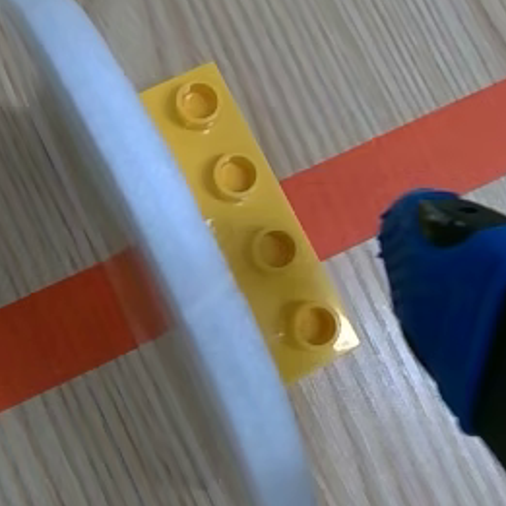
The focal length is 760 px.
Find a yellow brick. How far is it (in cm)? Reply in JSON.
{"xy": [254, 210], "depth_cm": 14.8}
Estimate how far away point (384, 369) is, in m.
0.166
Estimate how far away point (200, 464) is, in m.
0.161
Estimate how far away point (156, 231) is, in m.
0.079
